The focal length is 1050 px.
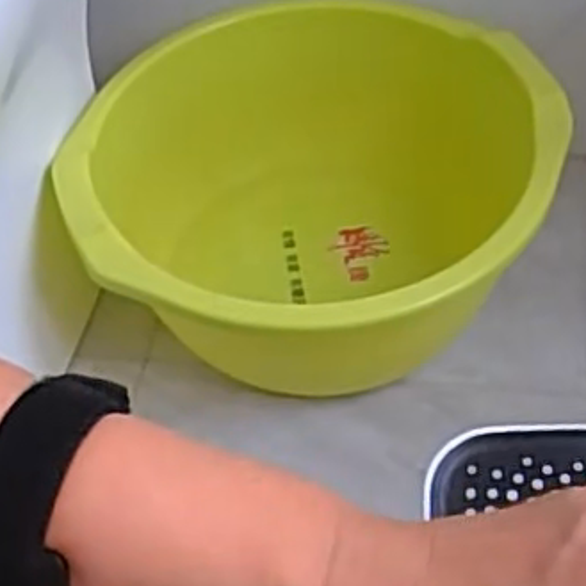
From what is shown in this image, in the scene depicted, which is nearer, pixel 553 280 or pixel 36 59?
pixel 36 59

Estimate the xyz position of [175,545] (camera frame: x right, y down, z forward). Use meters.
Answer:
(-0.028, 0.061, 0.252)

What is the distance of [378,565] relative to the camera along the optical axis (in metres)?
0.252

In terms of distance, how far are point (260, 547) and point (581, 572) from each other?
0.076m

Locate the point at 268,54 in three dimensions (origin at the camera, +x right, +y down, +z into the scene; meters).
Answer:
(-0.023, -0.230, 1.040)

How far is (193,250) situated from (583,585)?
0.878 metres

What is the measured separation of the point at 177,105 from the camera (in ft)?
3.509

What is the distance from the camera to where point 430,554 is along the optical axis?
0.824 feet

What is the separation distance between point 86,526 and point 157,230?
0.856 metres

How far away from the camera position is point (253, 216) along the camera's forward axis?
42.88 inches

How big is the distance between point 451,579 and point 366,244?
79.7 centimetres

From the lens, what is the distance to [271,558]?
0.252 m

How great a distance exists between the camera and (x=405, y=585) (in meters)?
0.247

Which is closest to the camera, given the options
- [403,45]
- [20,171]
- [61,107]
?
[20,171]

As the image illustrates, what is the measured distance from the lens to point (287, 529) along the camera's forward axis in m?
0.257

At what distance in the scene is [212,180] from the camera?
1093 millimetres

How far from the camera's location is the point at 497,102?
1001 millimetres

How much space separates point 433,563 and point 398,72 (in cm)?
82.4

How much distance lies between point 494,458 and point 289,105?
77.3 cm

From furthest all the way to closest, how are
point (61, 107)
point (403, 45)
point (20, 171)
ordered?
point (403, 45), point (61, 107), point (20, 171)

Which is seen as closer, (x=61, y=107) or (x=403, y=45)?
(x=61, y=107)

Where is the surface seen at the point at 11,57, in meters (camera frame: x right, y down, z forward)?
(-0.199, -0.166, 0.769)
